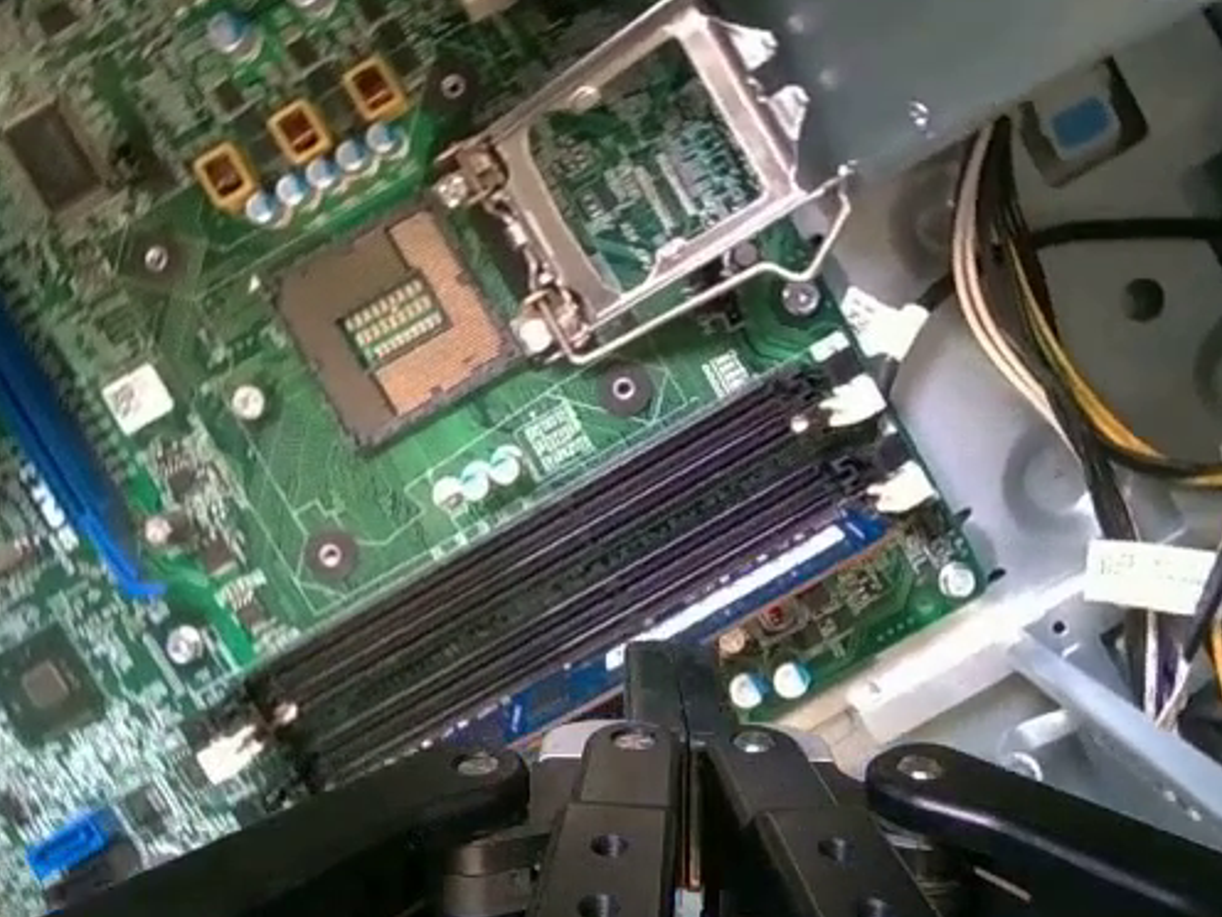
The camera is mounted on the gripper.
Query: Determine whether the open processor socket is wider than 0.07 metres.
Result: no
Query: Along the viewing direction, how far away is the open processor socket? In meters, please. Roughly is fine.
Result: 0.21 metres
